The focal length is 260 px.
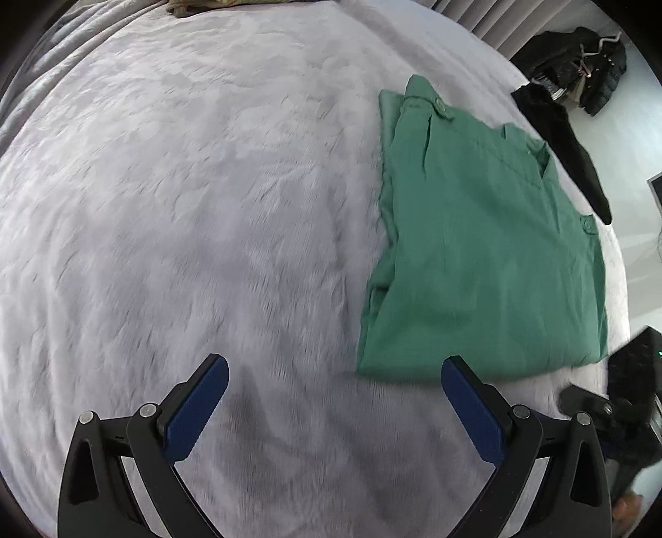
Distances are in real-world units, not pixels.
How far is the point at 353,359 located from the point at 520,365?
0.538ft

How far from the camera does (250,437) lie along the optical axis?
0.117m

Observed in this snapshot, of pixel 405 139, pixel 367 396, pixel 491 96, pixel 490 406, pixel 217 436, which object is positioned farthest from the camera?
pixel 491 96

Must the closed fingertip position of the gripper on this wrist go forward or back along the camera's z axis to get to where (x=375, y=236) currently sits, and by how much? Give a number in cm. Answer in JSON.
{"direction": "forward", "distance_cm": 3.7}

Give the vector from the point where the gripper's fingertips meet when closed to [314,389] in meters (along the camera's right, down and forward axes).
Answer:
(-0.011, 0.026, 0.004)

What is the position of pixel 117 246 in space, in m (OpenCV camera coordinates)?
(-0.142, -0.023, 0.120)

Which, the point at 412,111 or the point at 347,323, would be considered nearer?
the point at 347,323

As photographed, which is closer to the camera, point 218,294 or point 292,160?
point 218,294

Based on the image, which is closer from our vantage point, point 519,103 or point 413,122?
point 413,122

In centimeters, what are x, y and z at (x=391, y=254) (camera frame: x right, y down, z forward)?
(3.5, -1.7, 15.8)

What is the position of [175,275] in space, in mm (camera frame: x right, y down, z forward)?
(-94, -4, 129)

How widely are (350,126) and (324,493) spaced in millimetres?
273

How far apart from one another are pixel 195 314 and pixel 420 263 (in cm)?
14.2

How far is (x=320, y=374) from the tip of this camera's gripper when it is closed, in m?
0.021

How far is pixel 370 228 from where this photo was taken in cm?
16.9

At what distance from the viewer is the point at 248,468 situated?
0.111 meters

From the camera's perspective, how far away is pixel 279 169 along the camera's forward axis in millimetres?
165

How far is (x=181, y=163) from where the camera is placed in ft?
0.481

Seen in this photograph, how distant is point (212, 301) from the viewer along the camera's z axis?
13.2cm

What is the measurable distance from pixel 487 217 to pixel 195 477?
0.306 m

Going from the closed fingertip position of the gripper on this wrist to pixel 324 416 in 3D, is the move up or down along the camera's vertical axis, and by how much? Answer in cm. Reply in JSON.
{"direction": "down", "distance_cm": 4.2}

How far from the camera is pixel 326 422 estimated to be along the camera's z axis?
13.1 cm

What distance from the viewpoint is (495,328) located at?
177mm

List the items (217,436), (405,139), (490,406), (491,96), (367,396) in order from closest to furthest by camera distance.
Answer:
(490,406) < (217,436) < (367,396) < (405,139) < (491,96)

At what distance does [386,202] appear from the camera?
0.565 ft

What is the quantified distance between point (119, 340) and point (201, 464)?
8.6 cm

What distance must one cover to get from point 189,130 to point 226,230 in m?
0.104
